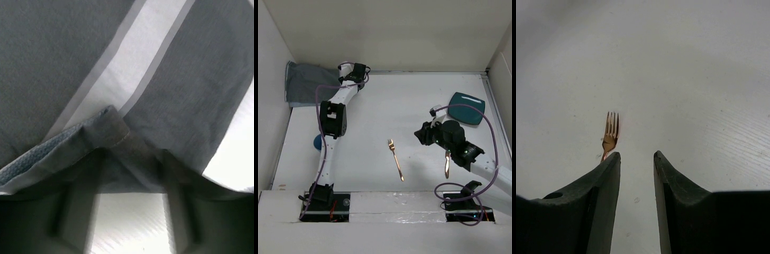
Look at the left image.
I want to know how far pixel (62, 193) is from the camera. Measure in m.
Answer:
0.075 m.
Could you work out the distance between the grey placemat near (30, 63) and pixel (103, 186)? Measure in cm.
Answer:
10.3 cm.
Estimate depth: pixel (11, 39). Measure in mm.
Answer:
155 mm.
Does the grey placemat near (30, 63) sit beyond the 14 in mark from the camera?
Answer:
No.
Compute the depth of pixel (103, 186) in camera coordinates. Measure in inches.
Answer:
5.8 in.
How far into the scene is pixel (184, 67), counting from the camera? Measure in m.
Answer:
0.156 m.
